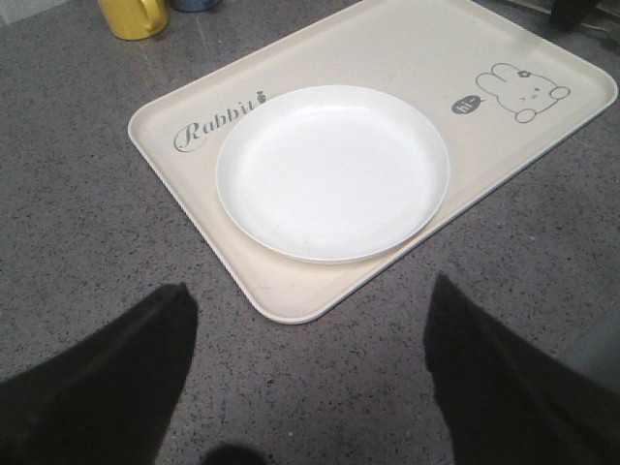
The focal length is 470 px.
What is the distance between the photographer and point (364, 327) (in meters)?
0.32

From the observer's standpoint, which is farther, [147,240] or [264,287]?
[147,240]

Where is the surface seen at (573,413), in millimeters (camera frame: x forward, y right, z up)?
(67, 37, -28)

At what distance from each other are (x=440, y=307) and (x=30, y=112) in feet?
1.59

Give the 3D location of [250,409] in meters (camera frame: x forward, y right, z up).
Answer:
(0.289, -0.037, -0.120)

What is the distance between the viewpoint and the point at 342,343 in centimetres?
30.9

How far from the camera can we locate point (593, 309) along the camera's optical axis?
31.3 cm

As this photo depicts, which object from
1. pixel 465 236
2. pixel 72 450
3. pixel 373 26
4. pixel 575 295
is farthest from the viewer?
pixel 373 26

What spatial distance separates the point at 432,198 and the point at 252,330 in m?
0.17

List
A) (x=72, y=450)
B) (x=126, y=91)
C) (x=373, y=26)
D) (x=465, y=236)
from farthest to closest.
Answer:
1. (x=373, y=26)
2. (x=126, y=91)
3. (x=465, y=236)
4. (x=72, y=450)

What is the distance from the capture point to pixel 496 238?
34.8cm

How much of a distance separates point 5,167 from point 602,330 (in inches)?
19.14

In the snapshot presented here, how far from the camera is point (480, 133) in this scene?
0.41 metres

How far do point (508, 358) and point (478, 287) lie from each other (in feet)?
0.85

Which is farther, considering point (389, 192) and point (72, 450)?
point (389, 192)

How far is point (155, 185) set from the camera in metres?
0.40

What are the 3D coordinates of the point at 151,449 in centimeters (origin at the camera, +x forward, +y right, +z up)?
(9.4, -3.1, -4.7)

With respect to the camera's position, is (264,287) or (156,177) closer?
(264,287)

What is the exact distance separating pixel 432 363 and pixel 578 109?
1.276 feet

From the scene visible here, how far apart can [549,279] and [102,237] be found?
0.33m

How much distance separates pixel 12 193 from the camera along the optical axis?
0.41 meters

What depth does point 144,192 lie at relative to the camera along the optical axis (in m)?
0.40

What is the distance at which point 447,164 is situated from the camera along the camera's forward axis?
0.37 meters
